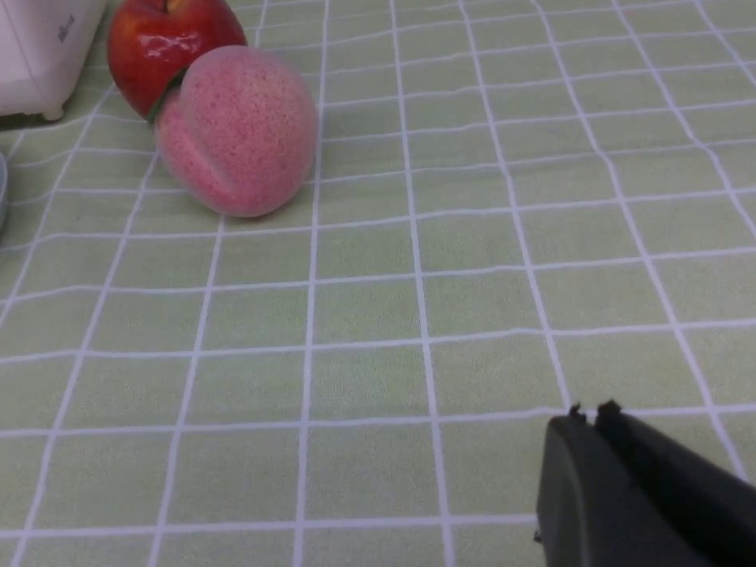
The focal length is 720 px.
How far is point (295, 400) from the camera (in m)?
0.284
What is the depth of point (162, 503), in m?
0.260
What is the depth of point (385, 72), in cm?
46.0
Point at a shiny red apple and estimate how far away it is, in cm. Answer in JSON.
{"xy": [165, 30], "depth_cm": 39.0}
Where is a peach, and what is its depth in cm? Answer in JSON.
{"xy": [236, 125], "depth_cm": 32.6}
